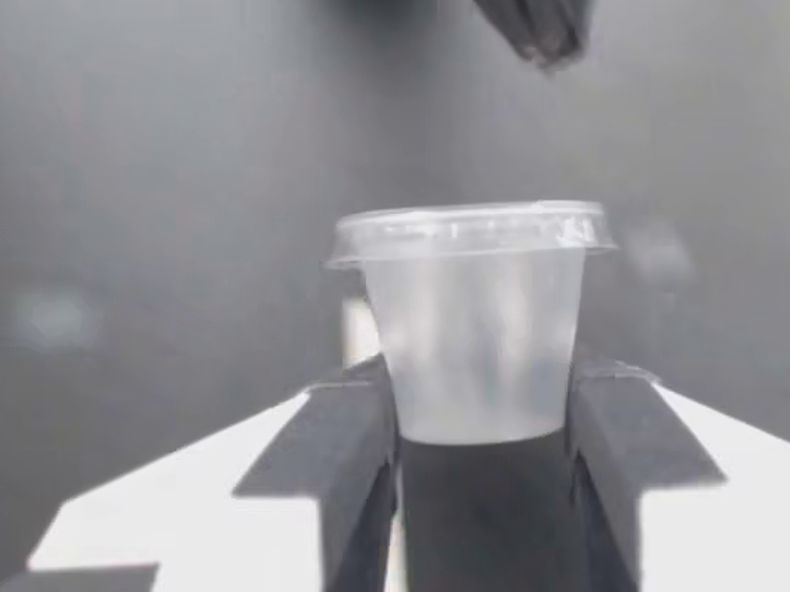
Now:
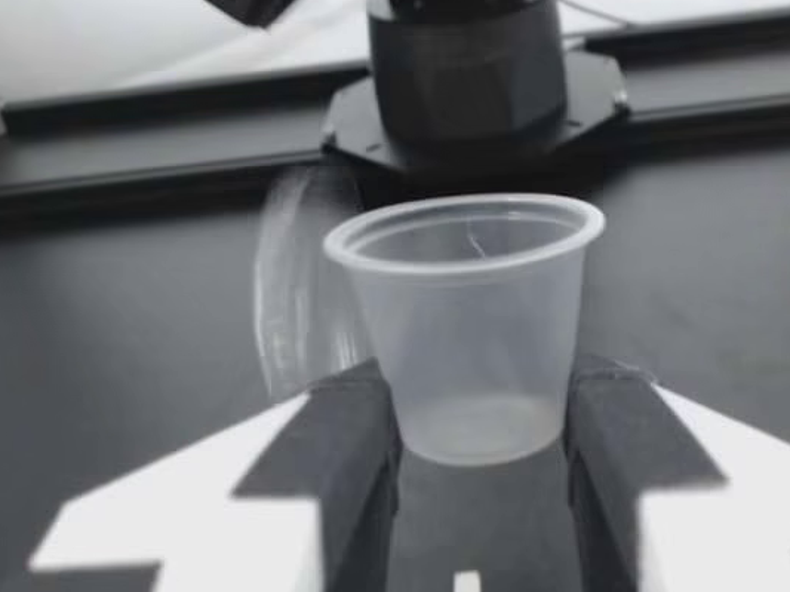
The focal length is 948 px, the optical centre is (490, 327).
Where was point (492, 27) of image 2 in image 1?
out of view
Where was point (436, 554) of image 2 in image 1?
[323, 282]
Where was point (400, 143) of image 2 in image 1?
out of view
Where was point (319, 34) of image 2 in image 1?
out of view
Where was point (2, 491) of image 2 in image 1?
out of view
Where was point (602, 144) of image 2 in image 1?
out of view
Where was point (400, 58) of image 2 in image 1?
out of view
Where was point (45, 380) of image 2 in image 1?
out of view
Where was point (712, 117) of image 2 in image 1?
out of view
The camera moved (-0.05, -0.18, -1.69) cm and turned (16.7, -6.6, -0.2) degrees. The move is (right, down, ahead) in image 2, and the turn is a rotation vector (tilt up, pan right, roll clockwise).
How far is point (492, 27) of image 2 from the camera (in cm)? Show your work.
Match in image 1: out of view, so can't triangulate
Depth ≈ 54.8 cm
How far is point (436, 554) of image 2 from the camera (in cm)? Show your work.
Match in image 1: (323, 282)
Lens distortion: small
Without the rotation = (323, 282) rotated by (-16.7, 6.6, 0.2) degrees = (431, 562)
Shift in y = 562 − 554 = 8 px, too small to triangulate
Depth ≈ 34.4 cm
